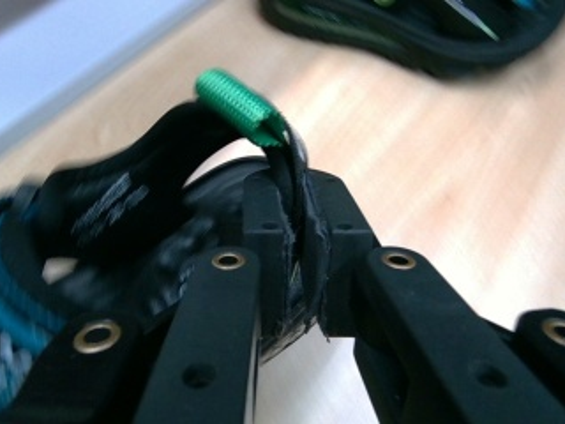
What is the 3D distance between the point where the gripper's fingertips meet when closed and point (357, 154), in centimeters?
11.3

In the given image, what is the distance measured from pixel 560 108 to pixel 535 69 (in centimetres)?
3.5

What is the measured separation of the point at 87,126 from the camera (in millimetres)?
194

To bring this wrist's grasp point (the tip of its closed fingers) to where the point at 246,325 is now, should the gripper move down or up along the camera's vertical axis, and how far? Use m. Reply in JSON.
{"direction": "down", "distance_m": 0.022}

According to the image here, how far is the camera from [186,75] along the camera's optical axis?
0.721 feet

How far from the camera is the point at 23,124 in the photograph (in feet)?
0.598

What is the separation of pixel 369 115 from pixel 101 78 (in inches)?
6.01

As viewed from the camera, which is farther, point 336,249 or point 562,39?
point 562,39

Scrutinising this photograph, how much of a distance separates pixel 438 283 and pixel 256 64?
19.6 cm

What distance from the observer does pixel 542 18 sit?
232mm

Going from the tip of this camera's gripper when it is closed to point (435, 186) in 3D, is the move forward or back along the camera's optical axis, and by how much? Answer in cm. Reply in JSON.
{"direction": "forward", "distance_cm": 10.0}

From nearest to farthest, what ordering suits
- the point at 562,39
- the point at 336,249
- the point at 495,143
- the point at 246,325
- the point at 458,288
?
1. the point at 246,325
2. the point at 336,249
3. the point at 458,288
4. the point at 495,143
5. the point at 562,39

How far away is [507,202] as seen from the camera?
0.209 m

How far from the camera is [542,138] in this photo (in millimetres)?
235

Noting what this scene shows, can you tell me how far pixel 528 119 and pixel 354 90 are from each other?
4.31 inches

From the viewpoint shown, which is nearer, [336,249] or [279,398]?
[336,249]

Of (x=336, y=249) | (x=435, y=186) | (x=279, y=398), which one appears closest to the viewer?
(x=336, y=249)

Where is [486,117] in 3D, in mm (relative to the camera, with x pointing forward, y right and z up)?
(237, 123, 57)

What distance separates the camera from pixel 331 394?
0.499 ft

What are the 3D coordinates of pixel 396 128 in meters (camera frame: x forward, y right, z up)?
(0.223, 0.065, 0.048)

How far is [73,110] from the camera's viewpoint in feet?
0.647

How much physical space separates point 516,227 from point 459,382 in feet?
0.592

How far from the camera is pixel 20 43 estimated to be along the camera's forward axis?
202 millimetres

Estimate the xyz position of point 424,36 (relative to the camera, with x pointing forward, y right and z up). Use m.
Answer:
(0.228, 0.083, 0.103)

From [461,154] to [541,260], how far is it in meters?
0.068

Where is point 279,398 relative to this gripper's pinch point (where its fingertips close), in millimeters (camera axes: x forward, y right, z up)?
(41, 0, -77)

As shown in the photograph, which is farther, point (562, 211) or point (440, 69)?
point (440, 69)
